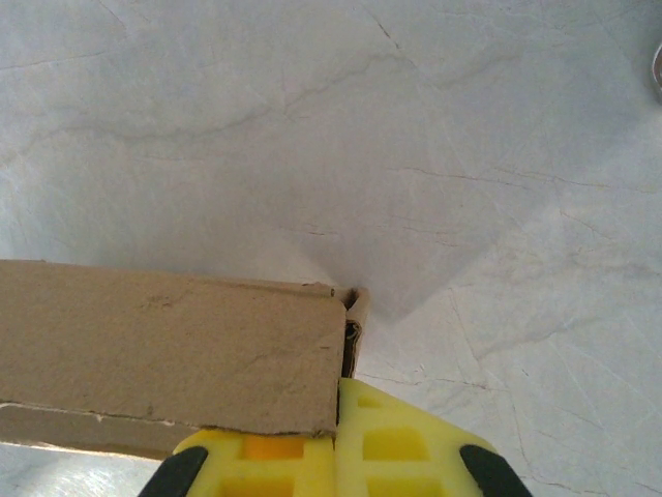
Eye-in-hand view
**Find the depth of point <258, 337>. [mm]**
83 mm.

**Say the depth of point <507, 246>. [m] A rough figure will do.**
0.21 m.

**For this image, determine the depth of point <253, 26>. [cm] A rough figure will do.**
23 cm.

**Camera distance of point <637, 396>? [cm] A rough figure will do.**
21 cm.

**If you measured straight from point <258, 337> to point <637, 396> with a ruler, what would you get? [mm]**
221 mm.

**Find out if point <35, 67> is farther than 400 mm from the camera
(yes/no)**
No.

